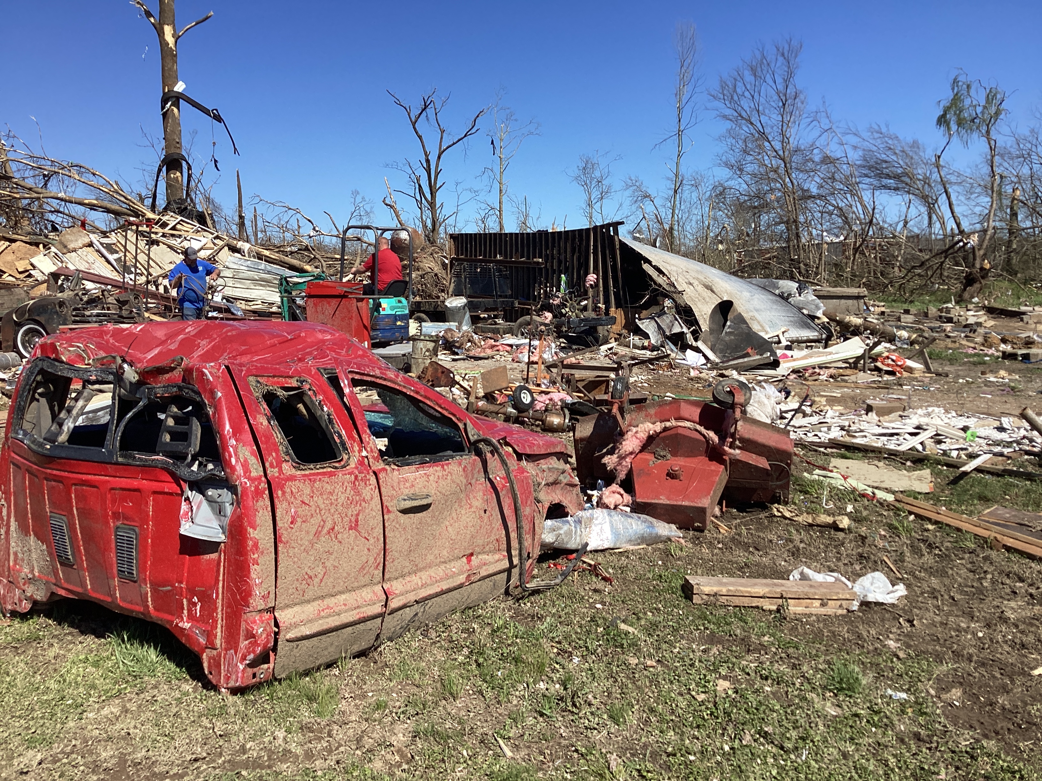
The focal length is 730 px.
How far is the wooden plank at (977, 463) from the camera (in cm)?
790.2
